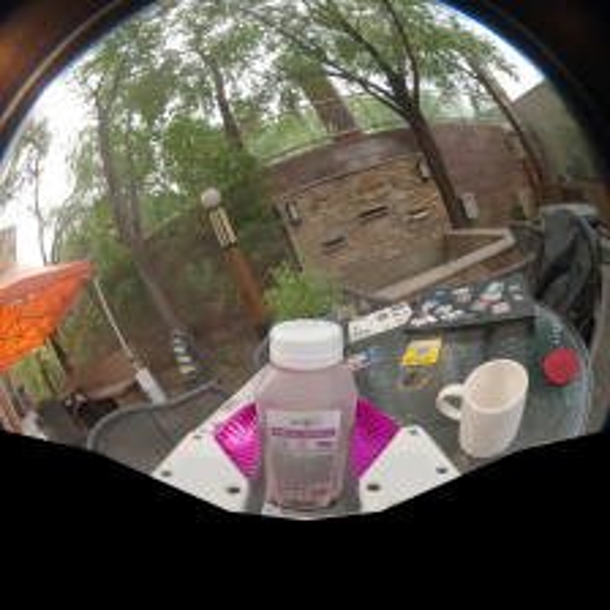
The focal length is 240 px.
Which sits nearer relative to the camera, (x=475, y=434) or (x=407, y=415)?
(x=475, y=434)

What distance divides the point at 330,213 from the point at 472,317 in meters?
3.043

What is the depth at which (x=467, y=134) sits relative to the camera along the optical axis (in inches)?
109.01

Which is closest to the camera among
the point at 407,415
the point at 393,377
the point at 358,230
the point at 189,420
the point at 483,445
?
the point at 483,445

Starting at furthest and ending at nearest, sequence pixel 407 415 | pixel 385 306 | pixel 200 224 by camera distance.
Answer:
1. pixel 200 224
2. pixel 385 306
3. pixel 407 415

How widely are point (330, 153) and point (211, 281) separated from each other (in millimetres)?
2560

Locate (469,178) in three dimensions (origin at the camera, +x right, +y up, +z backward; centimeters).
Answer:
(290.0, 222.6, -299.3)

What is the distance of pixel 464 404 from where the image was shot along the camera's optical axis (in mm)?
220

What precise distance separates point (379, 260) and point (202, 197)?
2.541m

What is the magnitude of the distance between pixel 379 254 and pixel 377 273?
0.941 feet

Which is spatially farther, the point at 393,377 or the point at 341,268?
the point at 341,268

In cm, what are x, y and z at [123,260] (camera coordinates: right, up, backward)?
(-249.9, 59.7, -249.0)

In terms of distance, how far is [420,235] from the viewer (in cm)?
329.7

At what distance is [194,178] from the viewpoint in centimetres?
249.5

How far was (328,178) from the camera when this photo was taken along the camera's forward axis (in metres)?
3.104

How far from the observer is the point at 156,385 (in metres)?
2.474

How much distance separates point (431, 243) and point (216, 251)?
10.375ft

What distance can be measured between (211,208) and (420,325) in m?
2.428

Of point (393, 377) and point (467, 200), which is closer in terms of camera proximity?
point (393, 377)

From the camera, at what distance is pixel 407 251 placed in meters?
3.346

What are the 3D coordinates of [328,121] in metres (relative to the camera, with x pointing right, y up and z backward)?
(0.349, 2.944, -2.978)

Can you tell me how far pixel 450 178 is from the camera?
3007 millimetres

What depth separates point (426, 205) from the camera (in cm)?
319.4
